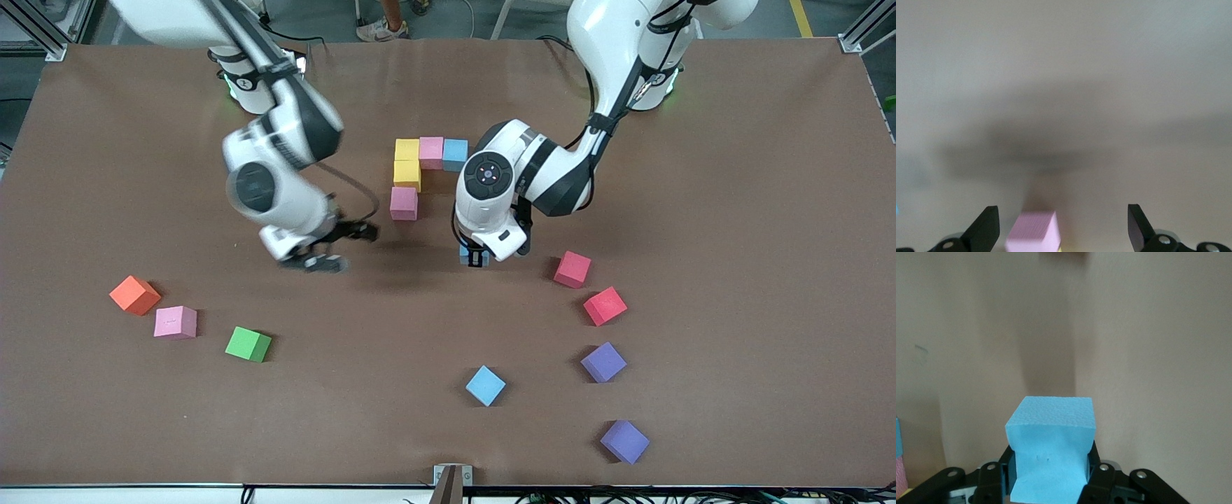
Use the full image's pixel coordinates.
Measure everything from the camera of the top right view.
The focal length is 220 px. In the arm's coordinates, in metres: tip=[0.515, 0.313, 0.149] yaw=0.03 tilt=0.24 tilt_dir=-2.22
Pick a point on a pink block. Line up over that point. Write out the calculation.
Pink block: at (1034, 238)
Going straight down, the gripper lands at: (1085, 139)
Gap right in the image ~ -0.063 m
Gap up in the image ~ -0.122 m
Image right, in the arm's axes = (cos(yaw), sin(yaw)) = (cos(0.03), sin(0.03)) = (1.000, 0.030)
Image up, in the arm's axes = (-sin(yaw), cos(yaw)) = (-0.030, 1.000)
Move = gap right * image right + gap up * image up = -0.063 * (1.000, 0.030) + (-0.122) * (-0.030, 1.000) = (-0.059, -0.124) m
Target = tip + move = (0.515, 0.313) + (-0.059, -0.124) = (0.456, 0.189) m
Distance to move = sqrt((-0.059)**2 + (-0.124)**2) = 0.137 m
Lined up before the move (within 0.02 m)? 0.137 >= 0.02, so no
